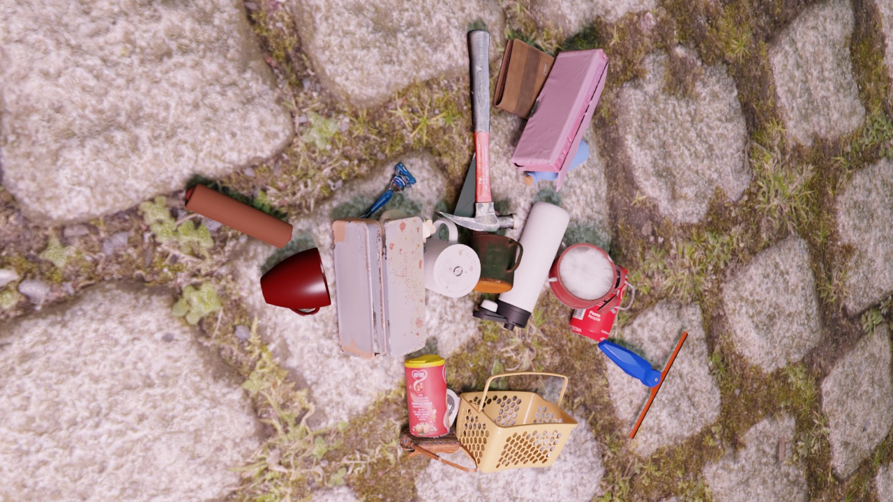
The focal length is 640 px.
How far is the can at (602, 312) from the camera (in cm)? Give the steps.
Edges: (619, 265), (588, 337)
Real size ≈ 14.9 cm
Size in the image = sqrt((619 - 588)^2 + (337 - 265)^2) = 78 px
Depth = focal length * real size / size in the image = 640 * 14.9 / 78 = 122.3 cm
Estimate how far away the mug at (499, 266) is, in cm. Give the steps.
Edges: (494, 233), (494, 293)
Real size ≈ 9.9 cm
Size in the image = 293 - 233 = 60 px
Depth = focal length * real size / size in the image = 640 * 9.9 / 60 = 105.6 cm
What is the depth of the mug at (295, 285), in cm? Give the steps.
Edges: (263, 295), (325, 277)
Real size ≈ 9.5 cm
Size in the image = sqrt((325 - 263)^2 + (295 - 277)^2) = 65 px
Depth = focal length * real size / size in the image = 640 * 9.5 / 65 = 93.5 cm
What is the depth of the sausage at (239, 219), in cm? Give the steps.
Edges: (186, 192), (291, 239)
Real size ≈ 16.1 cm
Size in the image = sqrt((291 - 186)^2 + (239 - 192)^2) = 115 px
Depth = focal length * real size / size in the image = 640 * 16.1 / 115 = 89.6 cm
